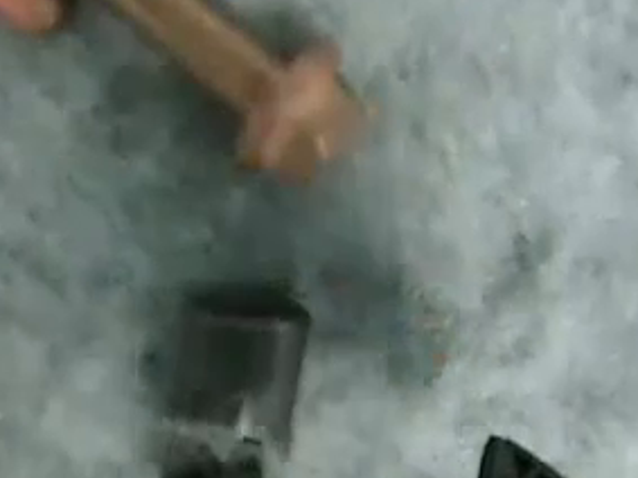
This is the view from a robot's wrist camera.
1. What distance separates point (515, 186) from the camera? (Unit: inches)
5.4 in, roughly.
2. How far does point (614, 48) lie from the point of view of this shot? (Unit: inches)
Its depth is about 5.2 in.
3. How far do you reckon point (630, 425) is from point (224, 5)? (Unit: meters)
approx 0.080 m
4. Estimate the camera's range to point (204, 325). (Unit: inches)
Its depth is about 5.4 in.
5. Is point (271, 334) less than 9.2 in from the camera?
yes
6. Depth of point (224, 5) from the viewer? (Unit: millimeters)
Approximately 140 mm.
